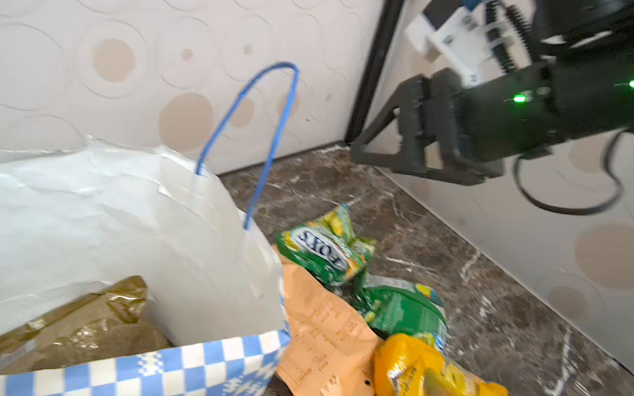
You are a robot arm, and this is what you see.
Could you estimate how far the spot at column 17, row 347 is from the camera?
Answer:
approximately 36.9 centimeters
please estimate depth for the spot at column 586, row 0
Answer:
approximately 24.2 centimeters
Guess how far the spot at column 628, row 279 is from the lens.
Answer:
approximately 63.8 centimeters
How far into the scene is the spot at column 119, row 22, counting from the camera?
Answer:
approximately 51.0 centimeters
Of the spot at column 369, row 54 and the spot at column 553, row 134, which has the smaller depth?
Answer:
the spot at column 553, row 134
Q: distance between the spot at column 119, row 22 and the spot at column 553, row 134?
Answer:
approximately 52.2 centimeters
